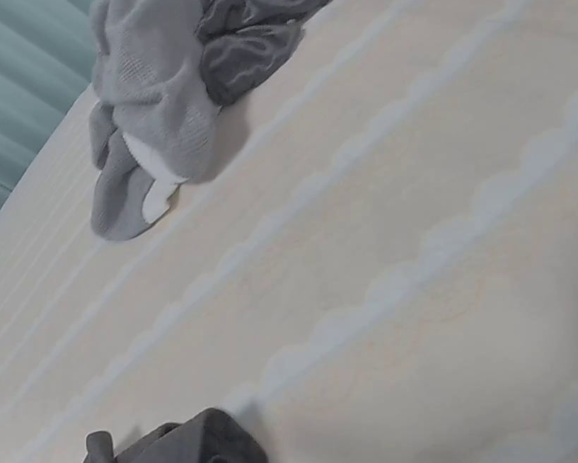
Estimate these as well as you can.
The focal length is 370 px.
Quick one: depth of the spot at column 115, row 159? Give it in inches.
approximately 12.4 inches
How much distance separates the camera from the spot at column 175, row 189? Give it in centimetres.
approximately 28.2 centimetres
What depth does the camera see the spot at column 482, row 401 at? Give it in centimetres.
approximately 10.9 centimetres
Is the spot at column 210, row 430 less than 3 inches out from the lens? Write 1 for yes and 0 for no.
0
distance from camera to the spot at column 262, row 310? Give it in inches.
approximately 7.0 inches
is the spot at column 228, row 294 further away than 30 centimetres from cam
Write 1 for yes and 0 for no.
0
